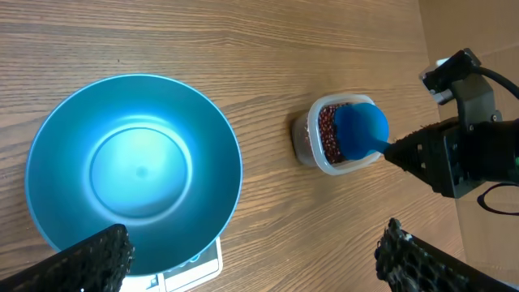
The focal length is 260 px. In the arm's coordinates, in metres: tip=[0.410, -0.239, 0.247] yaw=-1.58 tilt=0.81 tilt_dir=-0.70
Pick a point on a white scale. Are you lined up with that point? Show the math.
White scale: at (181, 279)
Going straight down, the gripper lands at: (142, 201)
Offset right in the image ≈ 0.051 m
Offset up in the image ≈ -0.092 m
Image right, in the arm's axes = (cos(yaw), sin(yaw)) = (cos(-1.58), sin(-1.58)) = (-0.009, -1.000)
Image up, in the arm's axes = (-sin(yaw), cos(yaw)) = (1.000, -0.009)
Move = offset right × image right + offset up × image up = 0.051 × (-0.009, -1.000) + (-0.092) × (1.000, -0.009) = (-0.092, -0.050) m
New position = tip + move = (0.410, -0.239) + (-0.092, -0.050) = (0.318, -0.289) m
Distance to move = √((-0.092)² + (-0.050)²) = 0.105 m
Lined up (within 0.02 m)? 0.105 ≥ 0.02, so no
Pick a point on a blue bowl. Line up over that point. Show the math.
Blue bowl: at (134, 159)
Going straight down, the gripper lands at: (142, 201)
Offset right in the image ≈ -0.011 m
Offset up in the image ≈ 0.045 m
Image right, in the arm's axes = (cos(yaw), sin(yaw)) = (cos(-1.58), sin(-1.58)) = (-0.009, -1.000)
Image up, in the arm's axes = (-sin(yaw), cos(yaw)) = (1.000, -0.009)
Move = offset right × image right + offset up × image up = -0.011 × (-0.009, -1.000) + 0.045 × (1.000, -0.009) = (0.045, 0.011) m
New position = tip + move = (0.410, -0.239) + (0.045, 0.011) = (0.455, -0.228) m
Distance to move = √(0.045² + 0.011²) = 0.046 m
Already lined up (within 0.02 m)? 0.046 ≥ 0.02, so no
